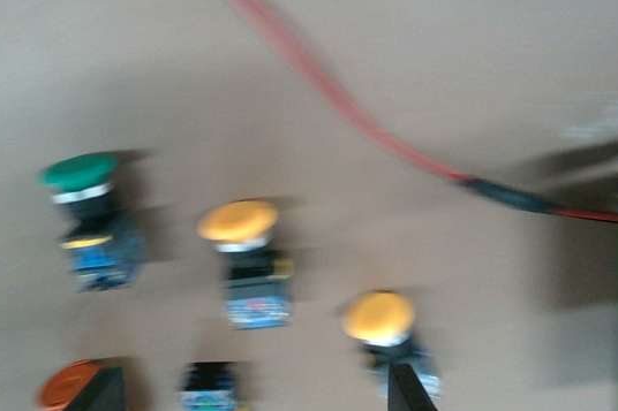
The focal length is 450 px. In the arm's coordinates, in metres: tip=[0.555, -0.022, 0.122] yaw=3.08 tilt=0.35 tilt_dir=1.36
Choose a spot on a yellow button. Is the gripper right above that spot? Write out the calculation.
Yellow button: at (239, 221)
Going straight down, the gripper lands at: (280, 218)
Error right in the picture ≈ -0.023 m
Error up in the picture ≈ 0.010 m
Picture right, in the arm's axes = (cos(yaw), sin(yaw)) = (cos(3.08), sin(3.08)) = (-0.998, 0.062)
Picture up, in the arm's axes = (-sin(yaw), cos(yaw)) = (-0.062, -0.998)
Move = error right · picture right + error up · picture up = -0.023 · (-0.998, 0.062) + 0.010 · (-0.062, -0.998) = (0.022, -0.011) m
Target = tip + move = (0.555, -0.022) + (0.022, -0.011) = (0.577, -0.033) m
Distance to move = √(0.022² + (-0.011)²) = 0.025 m
Lined up (within 0.02 m)? 0.025 ≥ 0.02, so no
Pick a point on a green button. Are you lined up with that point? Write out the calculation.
Green button: at (84, 172)
Going straight down, the gripper lands at: (280, 218)
Error right in the picture ≈ -0.108 m
Error up in the picture ≈ 0.040 m
Picture right, in the arm's axes = (cos(yaw), sin(yaw)) = (cos(3.08), sin(3.08)) = (-0.998, 0.062)
Picture up, in the arm's axes = (-sin(yaw), cos(yaw)) = (-0.062, -0.998)
Move = error right · picture right + error up · picture up = -0.108 · (-0.998, 0.062) + 0.040 · (-0.062, -0.998) = (0.105, -0.047) m
Target = tip + move = (0.555, -0.022) + (0.105, -0.047) = (0.660, -0.069) m
Distance to move = √(0.105² + (-0.047)²) = 0.115 m
Lined up (within 0.02 m)? 0.115 ≥ 0.02, so no
